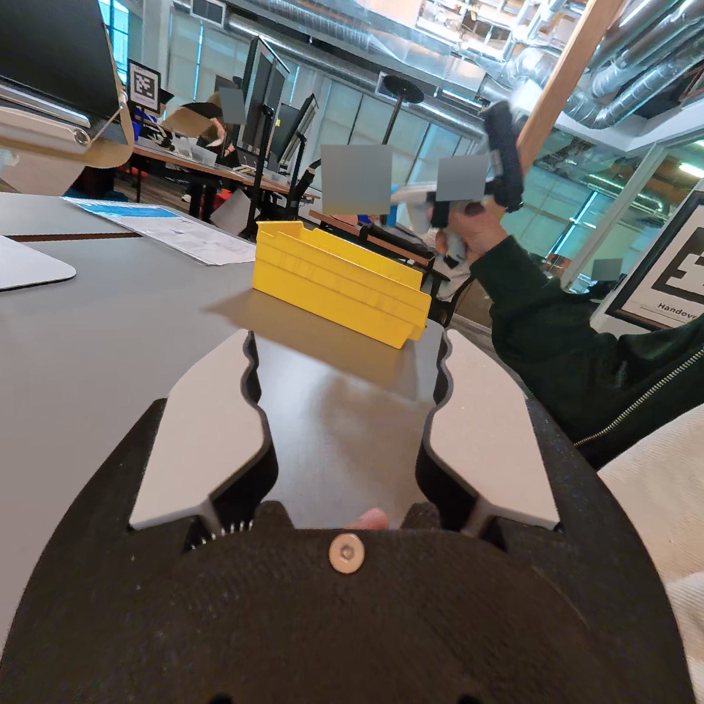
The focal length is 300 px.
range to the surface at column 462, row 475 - 7 cm
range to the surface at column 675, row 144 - 274 cm
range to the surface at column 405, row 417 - 33 cm
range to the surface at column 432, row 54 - 401 cm
